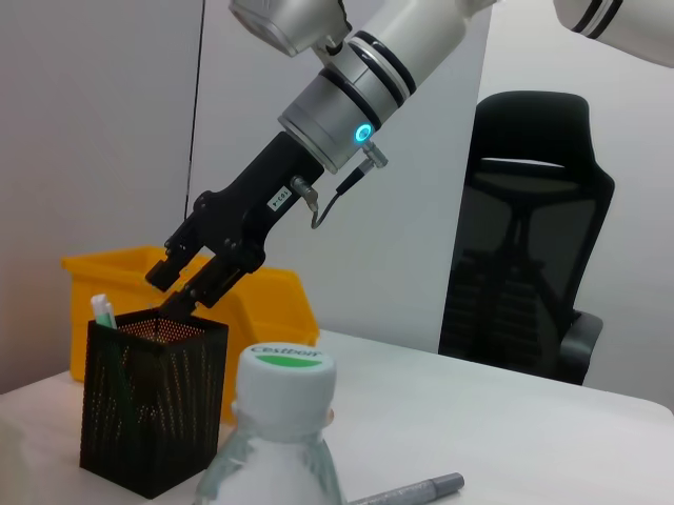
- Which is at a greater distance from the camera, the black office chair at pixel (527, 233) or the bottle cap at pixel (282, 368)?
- The black office chair.
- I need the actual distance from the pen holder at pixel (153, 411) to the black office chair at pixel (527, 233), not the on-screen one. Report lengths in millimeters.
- 1491 mm.
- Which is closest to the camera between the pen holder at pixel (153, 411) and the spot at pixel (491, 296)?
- The pen holder at pixel (153, 411).
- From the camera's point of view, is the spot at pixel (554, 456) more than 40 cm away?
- Yes.
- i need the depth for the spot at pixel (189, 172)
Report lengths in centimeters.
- 97.6 cm.
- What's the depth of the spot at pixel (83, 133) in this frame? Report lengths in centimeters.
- 72.6 cm.
